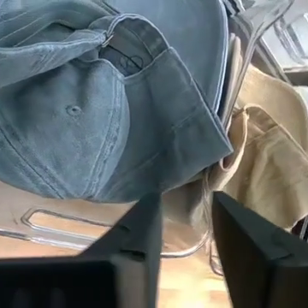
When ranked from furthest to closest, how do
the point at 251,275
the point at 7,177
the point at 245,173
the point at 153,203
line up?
1. the point at 245,173
2. the point at 7,177
3. the point at 153,203
4. the point at 251,275

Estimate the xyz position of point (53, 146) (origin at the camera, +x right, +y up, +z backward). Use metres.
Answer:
(-0.059, 0.004, -0.168)

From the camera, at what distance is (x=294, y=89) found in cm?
35.3

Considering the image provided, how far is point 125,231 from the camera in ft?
0.232

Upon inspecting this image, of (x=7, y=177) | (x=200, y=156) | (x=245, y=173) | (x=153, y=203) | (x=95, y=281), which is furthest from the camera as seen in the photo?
(x=245, y=173)

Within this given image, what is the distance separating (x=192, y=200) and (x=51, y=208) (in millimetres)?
125

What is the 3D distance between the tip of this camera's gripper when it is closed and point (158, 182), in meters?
0.112

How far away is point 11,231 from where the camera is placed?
0.216 metres

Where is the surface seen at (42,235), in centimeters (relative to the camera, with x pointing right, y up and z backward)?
(-9.2, -6.7, -23.3)

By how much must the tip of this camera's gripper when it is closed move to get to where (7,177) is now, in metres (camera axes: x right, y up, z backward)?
(-0.100, 0.006, -0.054)

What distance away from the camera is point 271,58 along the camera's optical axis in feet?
1.223

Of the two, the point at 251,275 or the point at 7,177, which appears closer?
the point at 251,275

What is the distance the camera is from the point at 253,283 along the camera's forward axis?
6.6 centimetres

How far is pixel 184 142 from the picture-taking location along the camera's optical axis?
210 mm

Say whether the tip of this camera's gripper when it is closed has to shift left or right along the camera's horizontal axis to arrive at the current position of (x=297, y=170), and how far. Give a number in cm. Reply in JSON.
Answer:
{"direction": "right", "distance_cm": 14.3}

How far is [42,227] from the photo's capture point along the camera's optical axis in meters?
0.232

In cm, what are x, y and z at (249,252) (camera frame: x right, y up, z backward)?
(2.4, -2.5, -6.8)

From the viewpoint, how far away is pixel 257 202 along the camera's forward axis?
0.313m

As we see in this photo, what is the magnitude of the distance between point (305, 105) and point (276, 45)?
8.7 centimetres

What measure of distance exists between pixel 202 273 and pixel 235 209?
0.344 meters

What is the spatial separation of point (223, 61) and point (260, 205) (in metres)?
0.174

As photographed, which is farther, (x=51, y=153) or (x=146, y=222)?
(x=51, y=153)

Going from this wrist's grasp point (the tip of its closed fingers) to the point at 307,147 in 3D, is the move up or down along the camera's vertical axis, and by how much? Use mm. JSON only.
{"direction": "up", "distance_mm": 28}

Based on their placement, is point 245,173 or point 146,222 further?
point 245,173

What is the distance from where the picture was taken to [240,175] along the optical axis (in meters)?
0.327

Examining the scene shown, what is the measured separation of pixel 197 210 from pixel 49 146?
16.5 cm
